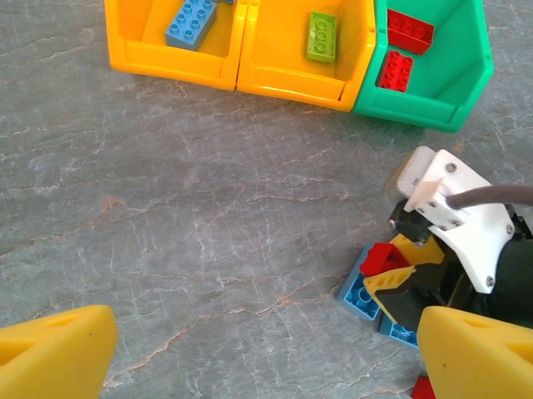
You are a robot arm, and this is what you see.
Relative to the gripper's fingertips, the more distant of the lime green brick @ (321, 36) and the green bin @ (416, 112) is the lime green brick.
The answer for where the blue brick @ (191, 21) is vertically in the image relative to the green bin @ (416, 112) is up.
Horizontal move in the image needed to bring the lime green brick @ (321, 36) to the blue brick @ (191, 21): left.
